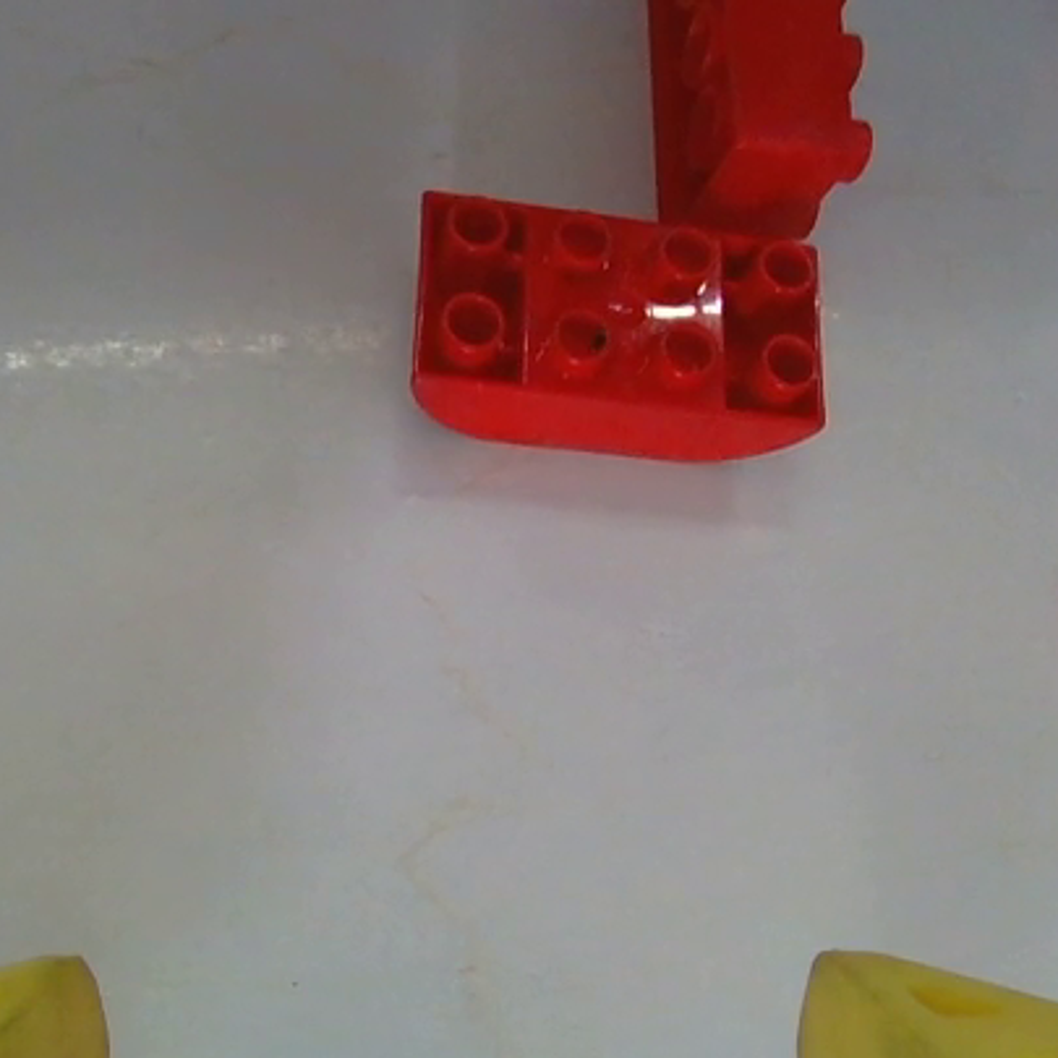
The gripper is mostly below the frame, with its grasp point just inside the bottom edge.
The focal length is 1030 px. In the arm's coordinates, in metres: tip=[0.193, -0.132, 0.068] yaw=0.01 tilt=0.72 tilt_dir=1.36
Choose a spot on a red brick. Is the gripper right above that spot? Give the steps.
Red brick: pixel (617, 327)
Where the gripper would land: (379, 967)
Offset right in the picture ≈ 0.032 m
Offset up in the picture ≈ 0.091 m
Picture right, in the arm's axes = (cos(yaw), sin(yaw)) = (cos(0.01), sin(0.01)) = (1.000, 0.010)
Picture up, in the arm's axes = (-sin(yaw), cos(yaw)) = (-0.010, 1.000)
Move = offset right × picture right + offset up × picture up = 0.032 × (1.000, 0.010) + 0.091 × (-0.010, 1.000) = (0.031, 0.091) m
New position = tip + move = (0.193, -0.132) + (0.031, 0.091) = (0.224, -0.041) m
Distance to move = √(0.031² + 0.091²) = 0.096 m
Lined up (within 0.02 m)? 0.096 ≥ 0.02, so no
